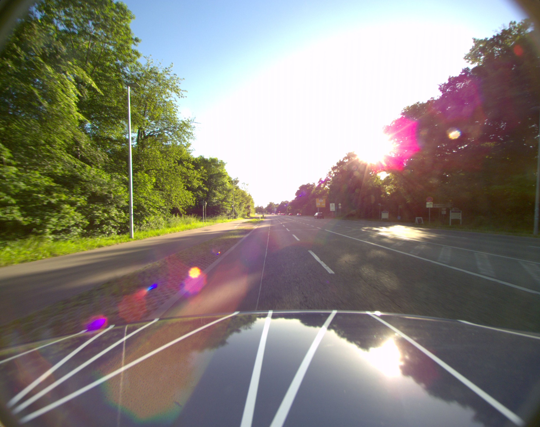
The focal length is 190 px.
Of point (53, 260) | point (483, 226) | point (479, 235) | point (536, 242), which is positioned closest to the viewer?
point (53, 260)

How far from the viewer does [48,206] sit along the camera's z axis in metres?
7.84

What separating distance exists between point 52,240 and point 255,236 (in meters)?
10.1

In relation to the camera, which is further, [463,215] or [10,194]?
[463,215]

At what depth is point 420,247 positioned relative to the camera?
867cm

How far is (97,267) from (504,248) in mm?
16002

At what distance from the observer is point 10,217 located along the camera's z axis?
662 centimetres

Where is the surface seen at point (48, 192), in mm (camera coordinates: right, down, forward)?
(-10175, -1072, 8647)

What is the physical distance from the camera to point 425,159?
23.0 metres

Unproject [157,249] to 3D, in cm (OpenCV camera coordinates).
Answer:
(-536, 159, 893)

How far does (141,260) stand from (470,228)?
2610cm

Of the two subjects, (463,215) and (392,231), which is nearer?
(392,231)

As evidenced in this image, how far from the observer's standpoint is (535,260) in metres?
6.25

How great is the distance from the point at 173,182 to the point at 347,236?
19.4m

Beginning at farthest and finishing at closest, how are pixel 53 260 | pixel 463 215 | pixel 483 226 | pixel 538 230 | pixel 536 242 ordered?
pixel 463 215 > pixel 483 226 > pixel 538 230 > pixel 536 242 > pixel 53 260

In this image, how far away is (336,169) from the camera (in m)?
58.5

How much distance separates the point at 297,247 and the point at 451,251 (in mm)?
6266

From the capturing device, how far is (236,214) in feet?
151

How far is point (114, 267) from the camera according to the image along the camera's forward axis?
599cm

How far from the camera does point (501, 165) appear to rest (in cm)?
1521

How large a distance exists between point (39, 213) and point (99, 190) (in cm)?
400

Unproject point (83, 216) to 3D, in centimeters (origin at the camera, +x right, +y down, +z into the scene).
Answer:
(-902, 5, 910)

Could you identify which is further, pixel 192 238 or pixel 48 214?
pixel 192 238
